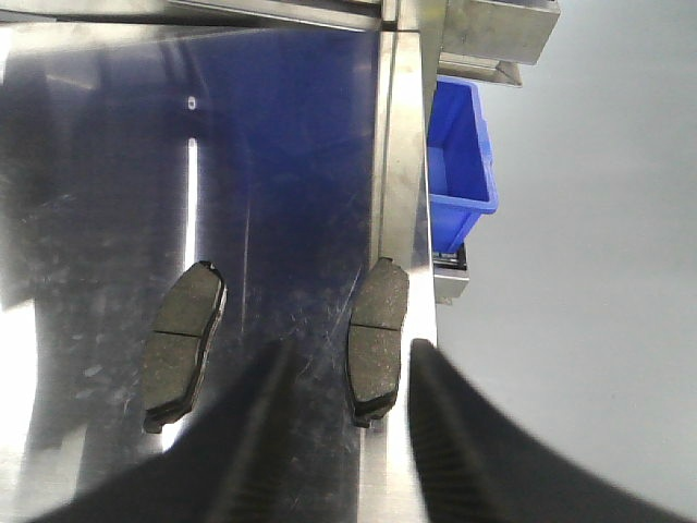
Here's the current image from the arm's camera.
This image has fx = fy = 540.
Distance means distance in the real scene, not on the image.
straight-line distance the spot at (x=463, y=19) to the spot at (x=137, y=342): 46.5 cm.
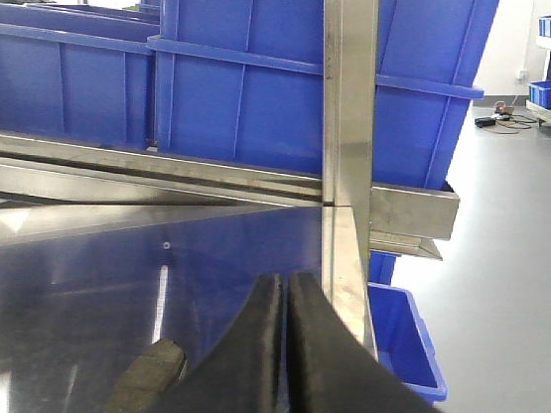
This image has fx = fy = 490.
straight-line distance the spot at (x=489, y=252) to the spot at (x=38, y=372): 204.0 cm.
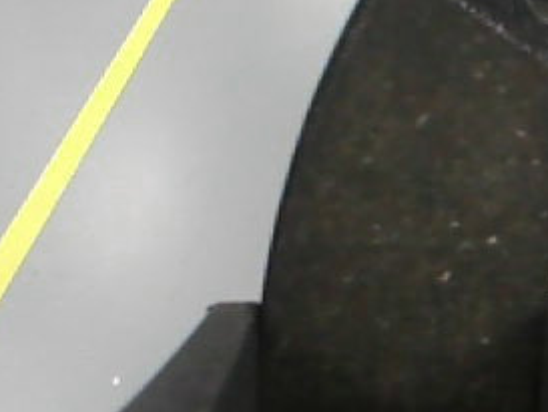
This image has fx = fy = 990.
straight-line distance the spot at (x=31, y=9) to the spot at (x=31, y=31): 12.0 cm.
